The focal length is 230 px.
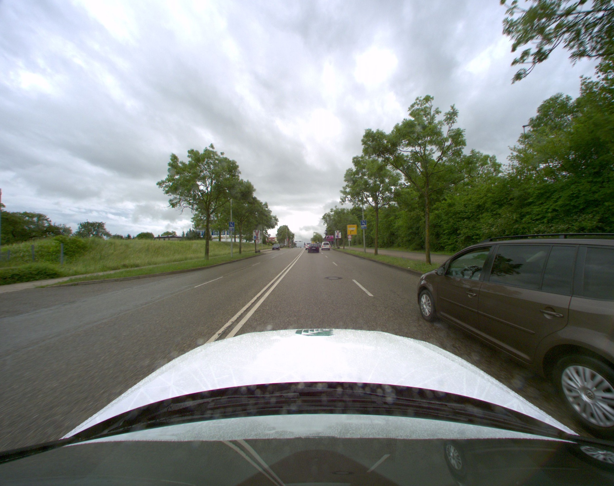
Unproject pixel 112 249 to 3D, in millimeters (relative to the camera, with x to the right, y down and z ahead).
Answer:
(-17980, 700, 20765)

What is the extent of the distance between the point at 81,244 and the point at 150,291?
17.2 m

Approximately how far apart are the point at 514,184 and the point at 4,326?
76.9 ft

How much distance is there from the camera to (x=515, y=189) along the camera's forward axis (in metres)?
14.6

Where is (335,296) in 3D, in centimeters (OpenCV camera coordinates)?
(67, 154, 650)

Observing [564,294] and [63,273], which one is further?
[63,273]

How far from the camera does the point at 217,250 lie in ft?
128

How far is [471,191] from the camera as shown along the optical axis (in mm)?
21207

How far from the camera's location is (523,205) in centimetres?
1512

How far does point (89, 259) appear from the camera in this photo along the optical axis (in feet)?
60.2

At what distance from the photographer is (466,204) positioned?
68.1 feet

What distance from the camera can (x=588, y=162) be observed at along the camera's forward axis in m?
11.7

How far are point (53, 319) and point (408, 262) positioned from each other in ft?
46.9

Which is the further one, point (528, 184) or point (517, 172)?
point (517, 172)

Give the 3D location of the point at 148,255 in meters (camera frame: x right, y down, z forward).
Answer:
(-16.04, 1.33, 22.58)

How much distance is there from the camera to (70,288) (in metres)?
9.15

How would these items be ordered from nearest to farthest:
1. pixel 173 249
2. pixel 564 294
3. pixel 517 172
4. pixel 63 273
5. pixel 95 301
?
pixel 564 294 < pixel 95 301 < pixel 63 273 < pixel 517 172 < pixel 173 249

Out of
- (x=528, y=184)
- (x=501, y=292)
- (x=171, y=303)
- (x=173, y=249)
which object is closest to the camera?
(x=501, y=292)

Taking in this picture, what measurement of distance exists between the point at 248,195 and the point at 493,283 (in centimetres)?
1970

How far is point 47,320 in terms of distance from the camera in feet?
17.7

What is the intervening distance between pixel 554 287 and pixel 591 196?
13.9 m

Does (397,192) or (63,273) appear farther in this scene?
(397,192)

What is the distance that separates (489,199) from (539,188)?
362 cm
